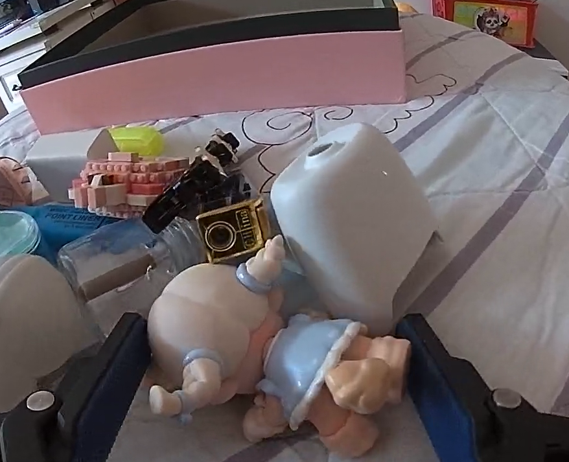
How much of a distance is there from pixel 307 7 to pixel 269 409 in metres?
0.41

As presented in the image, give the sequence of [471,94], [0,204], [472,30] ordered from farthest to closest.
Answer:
[472,30] > [471,94] > [0,204]

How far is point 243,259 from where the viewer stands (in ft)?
0.39

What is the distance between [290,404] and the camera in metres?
0.09

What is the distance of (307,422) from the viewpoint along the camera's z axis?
0.10m

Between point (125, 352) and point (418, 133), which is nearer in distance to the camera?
point (125, 352)

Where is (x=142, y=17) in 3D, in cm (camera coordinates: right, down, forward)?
(-16.6, -25.2, 40.2)

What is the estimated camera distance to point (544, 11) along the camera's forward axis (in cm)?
107.0

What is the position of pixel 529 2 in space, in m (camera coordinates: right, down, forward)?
(0.764, -0.689, 0.907)

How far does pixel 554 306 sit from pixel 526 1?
1305mm

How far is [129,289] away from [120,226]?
0.091 ft

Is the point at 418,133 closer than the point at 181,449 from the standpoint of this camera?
No

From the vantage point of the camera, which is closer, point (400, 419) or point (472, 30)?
point (400, 419)

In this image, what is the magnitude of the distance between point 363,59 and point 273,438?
19.3cm

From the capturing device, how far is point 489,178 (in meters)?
0.16

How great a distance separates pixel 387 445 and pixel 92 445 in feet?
0.24

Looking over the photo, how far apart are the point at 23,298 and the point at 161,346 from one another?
4.6 cm

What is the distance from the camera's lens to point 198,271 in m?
0.11

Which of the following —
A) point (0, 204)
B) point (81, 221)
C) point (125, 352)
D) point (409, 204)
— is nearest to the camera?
point (125, 352)

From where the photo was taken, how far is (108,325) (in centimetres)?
12.7

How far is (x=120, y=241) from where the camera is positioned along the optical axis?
146 millimetres

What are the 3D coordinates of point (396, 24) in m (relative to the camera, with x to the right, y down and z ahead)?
(0.063, -0.112, 0.192)

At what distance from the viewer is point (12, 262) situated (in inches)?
4.11
